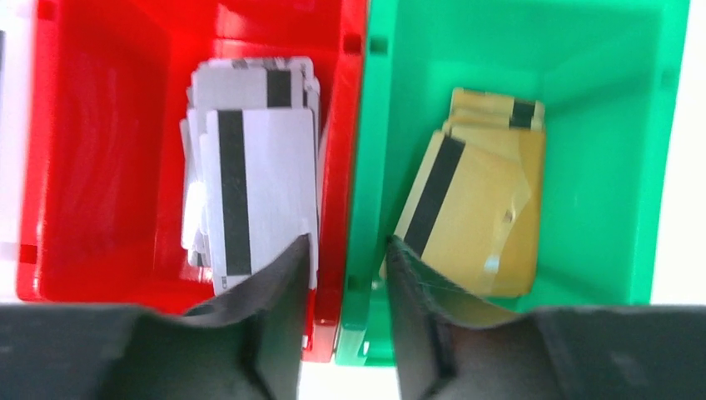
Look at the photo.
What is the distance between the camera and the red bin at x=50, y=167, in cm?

About 13.8 centimetres.

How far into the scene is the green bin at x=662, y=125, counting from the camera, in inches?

About 5.5 inches.

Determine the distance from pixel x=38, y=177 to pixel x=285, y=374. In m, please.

About 0.125 metres.

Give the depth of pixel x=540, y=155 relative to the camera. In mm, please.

About 204 millimetres.

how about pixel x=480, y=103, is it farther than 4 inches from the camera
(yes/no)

Yes.

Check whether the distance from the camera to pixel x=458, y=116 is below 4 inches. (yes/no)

No.

